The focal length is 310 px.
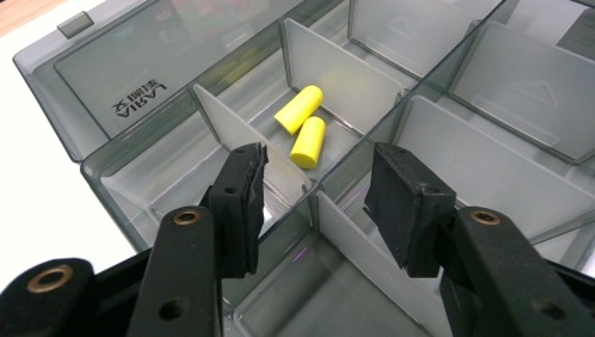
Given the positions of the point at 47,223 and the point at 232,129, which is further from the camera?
the point at 47,223

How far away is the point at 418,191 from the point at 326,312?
0.232 ft

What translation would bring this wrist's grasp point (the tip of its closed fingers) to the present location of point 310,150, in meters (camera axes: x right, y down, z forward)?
(-0.004, -0.009, 0.018)

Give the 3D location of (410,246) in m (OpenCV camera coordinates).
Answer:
(0.024, 0.016, 0.064)

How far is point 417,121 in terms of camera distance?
0.361ft

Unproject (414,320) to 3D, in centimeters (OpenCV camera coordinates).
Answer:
(4.2, 5.4, 10.8)

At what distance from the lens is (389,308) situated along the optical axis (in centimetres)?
11.1

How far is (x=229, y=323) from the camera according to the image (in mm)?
112

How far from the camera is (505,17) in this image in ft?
0.476

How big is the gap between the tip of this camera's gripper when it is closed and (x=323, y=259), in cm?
3.5

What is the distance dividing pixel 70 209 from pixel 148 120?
0.246ft

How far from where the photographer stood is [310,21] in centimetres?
14.8

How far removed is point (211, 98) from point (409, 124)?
0.073 m

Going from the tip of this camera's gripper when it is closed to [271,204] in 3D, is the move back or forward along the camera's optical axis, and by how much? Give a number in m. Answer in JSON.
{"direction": "forward", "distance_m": 0.021}

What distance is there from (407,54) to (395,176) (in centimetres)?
11.1

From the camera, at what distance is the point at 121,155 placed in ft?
0.354

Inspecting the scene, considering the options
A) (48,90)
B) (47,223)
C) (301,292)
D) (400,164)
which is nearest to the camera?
(400,164)

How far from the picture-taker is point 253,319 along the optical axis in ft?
0.370

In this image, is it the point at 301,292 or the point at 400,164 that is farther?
the point at 301,292

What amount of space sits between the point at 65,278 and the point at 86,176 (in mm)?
71

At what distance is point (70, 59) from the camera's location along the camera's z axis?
190mm

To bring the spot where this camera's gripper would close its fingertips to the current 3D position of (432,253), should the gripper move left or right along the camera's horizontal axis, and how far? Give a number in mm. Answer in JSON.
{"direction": "right", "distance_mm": 18}

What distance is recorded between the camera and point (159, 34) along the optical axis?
0.641 feet

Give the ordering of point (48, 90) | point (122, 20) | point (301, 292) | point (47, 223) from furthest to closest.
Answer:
point (122, 20) > point (48, 90) > point (47, 223) > point (301, 292)

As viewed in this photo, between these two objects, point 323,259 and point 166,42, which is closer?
point 323,259

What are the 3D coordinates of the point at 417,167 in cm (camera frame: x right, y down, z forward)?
(2.8, 0.0, 7.0)
